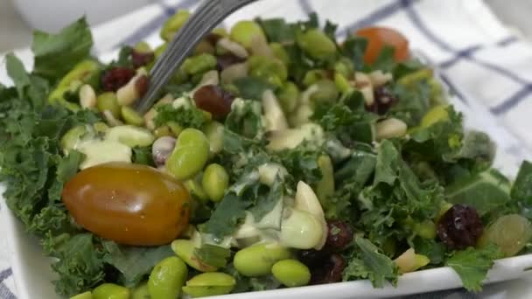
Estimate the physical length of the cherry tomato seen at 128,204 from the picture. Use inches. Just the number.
1.2
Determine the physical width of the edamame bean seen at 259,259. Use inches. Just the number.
0.3
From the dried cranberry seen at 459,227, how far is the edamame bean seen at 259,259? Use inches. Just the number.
2.1
